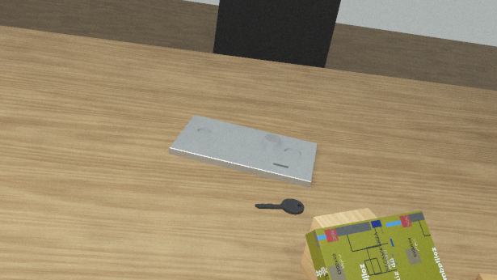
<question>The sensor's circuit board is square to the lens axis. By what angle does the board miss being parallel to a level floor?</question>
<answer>Approximately 62 deg.</answer>
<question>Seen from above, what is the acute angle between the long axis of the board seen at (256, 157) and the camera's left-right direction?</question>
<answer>Approximately 12 deg.</answer>
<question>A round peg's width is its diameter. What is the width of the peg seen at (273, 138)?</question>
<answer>Approximately 2.0 cm.</answer>
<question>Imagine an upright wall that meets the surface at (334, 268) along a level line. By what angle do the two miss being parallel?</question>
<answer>Approximately 54 deg.</answer>
